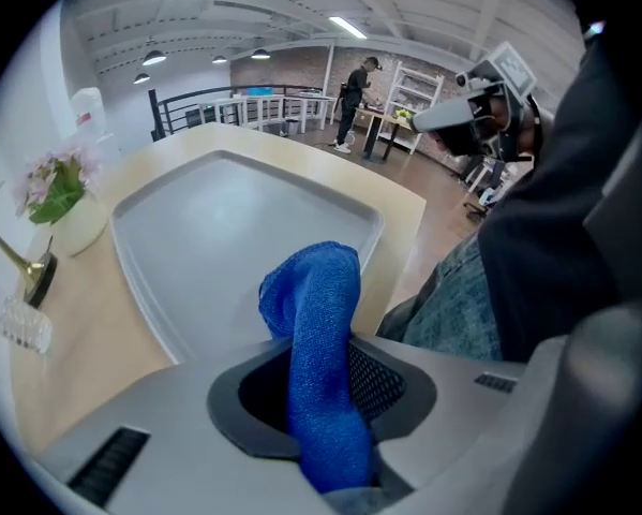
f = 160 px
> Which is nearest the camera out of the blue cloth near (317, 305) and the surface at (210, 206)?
Looks like the blue cloth near (317, 305).
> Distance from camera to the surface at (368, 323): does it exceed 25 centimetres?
No
